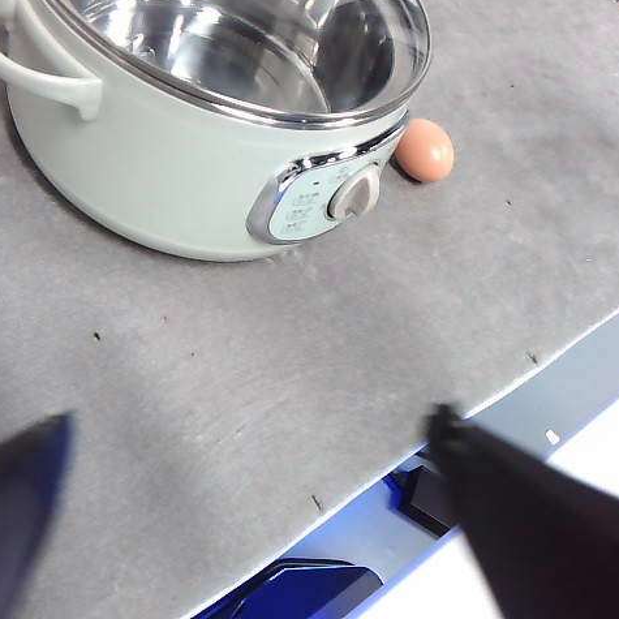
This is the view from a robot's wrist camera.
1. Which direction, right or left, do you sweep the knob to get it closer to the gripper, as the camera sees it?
left
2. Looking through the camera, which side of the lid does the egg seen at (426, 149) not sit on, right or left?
left
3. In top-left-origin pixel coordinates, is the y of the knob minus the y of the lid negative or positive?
positive
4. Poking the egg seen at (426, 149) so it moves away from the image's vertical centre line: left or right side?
left
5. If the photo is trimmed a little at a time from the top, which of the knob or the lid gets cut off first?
the lid
